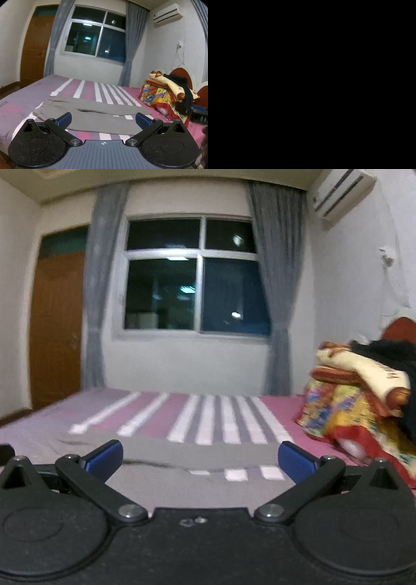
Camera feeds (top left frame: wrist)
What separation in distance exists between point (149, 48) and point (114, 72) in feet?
3.638

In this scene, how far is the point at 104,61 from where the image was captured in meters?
2.260

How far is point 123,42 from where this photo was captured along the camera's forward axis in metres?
2.241

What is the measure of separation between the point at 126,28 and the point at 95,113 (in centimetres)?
233.1

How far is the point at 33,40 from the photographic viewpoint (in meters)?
1.680

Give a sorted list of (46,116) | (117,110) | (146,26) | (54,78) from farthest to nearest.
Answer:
(146,26) > (54,78) > (117,110) > (46,116)

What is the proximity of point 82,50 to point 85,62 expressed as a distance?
31.0 cm

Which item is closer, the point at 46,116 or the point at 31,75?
the point at 46,116

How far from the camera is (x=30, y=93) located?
2.082 ft

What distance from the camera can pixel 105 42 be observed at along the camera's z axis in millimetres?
2186

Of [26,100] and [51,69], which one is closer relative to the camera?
[26,100]

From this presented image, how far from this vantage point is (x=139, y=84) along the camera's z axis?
2.412 meters

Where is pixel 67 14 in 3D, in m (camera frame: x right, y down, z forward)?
(-0.827, -1.790, 1.656)

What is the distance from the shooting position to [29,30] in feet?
5.113

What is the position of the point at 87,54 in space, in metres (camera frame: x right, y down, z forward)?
(-0.349, -0.837, 2.182)

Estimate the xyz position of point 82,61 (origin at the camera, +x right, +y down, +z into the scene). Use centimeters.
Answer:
(-45.9, -67.3, 216.4)

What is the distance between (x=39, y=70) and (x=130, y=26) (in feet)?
8.219

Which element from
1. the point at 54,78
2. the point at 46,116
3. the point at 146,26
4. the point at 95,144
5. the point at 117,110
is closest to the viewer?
the point at 95,144

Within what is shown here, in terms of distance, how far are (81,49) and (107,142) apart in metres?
2.358

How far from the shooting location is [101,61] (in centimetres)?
225.2

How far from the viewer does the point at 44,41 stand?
176.4 centimetres

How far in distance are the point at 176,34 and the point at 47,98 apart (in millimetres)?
2083

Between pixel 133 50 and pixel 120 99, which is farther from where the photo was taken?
pixel 133 50
